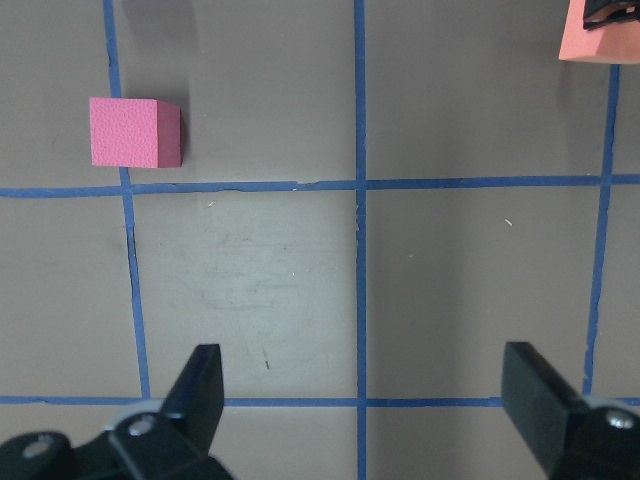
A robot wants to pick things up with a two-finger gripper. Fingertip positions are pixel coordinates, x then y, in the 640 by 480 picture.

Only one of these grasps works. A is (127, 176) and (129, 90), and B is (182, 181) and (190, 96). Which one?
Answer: A

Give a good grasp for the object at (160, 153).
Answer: [[131, 91], [135, 176]]

